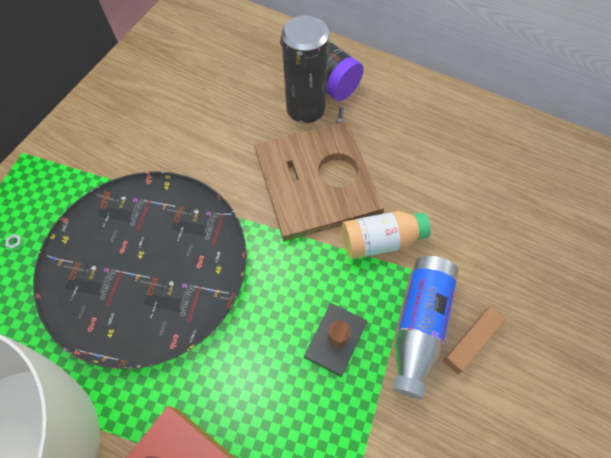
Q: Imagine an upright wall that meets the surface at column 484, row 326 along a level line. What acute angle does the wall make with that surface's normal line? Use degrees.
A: 0
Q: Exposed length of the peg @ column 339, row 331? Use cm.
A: 2.8
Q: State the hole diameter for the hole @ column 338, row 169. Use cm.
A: 4.9
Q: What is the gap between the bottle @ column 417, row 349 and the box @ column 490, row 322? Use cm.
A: 0.8
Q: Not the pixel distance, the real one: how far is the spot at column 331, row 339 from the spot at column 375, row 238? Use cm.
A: 11.9
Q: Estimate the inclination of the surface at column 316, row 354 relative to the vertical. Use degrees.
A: 90
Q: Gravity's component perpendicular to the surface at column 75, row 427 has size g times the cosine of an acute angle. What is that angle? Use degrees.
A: 86
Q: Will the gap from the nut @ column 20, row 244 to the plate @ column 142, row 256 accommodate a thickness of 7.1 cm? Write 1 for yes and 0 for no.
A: 0
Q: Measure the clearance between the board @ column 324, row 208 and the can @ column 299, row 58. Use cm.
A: 2.0
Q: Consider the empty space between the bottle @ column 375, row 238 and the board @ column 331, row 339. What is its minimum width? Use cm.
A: 5.4
